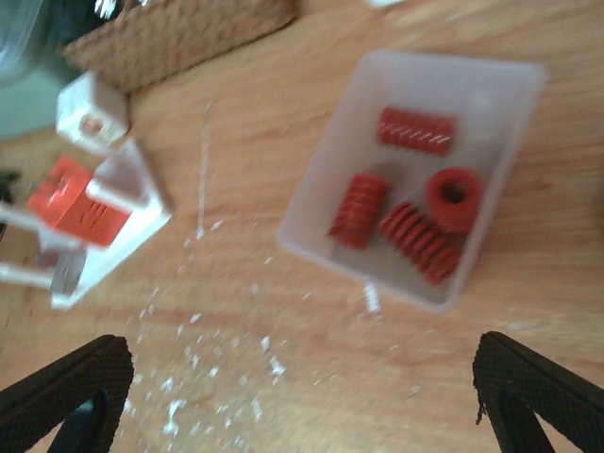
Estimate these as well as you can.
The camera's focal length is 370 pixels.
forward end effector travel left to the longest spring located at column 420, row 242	131 millimetres.
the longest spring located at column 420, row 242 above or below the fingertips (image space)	Above.
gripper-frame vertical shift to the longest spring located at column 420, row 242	Down: 41 millimetres.
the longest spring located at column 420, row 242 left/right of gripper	Right.
